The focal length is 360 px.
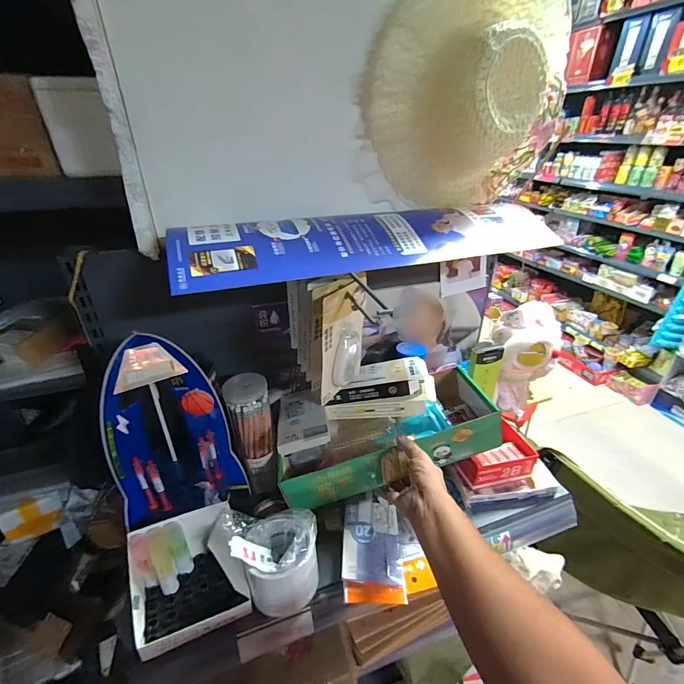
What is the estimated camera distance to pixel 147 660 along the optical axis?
1.392 ft

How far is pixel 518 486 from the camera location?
2.078 ft

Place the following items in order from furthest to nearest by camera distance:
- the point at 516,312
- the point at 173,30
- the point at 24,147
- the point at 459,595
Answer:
the point at 516,312, the point at 24,147, the point at 173,30, the point at 459,595

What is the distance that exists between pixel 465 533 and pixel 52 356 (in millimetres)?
740

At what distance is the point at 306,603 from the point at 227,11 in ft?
2.442

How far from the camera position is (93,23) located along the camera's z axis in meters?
0.380

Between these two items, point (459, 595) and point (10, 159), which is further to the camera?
point (10, 159)

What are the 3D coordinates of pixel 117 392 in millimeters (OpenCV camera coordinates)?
(-273, 61, 443)

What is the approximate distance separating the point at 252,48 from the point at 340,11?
0.120 meters

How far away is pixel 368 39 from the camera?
18.90 inches

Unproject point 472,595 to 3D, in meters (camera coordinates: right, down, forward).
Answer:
(0.120, 0.232, 0.333)

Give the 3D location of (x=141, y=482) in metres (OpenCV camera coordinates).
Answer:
(-0.274, 0.192, 0.497)

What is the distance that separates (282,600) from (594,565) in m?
0.927

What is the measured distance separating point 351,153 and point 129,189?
314 millimetres

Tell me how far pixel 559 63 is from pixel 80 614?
1.729 meters

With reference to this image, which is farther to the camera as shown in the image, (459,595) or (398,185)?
(398,185)

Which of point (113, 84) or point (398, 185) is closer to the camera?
point (113, 84)

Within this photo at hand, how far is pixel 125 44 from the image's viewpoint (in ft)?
1.336

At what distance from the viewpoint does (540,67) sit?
1.626 feet

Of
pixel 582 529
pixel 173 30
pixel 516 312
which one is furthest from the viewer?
pixel 582 529

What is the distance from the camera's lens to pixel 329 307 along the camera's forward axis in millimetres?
448

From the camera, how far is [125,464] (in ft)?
1.562

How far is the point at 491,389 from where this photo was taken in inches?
27.70
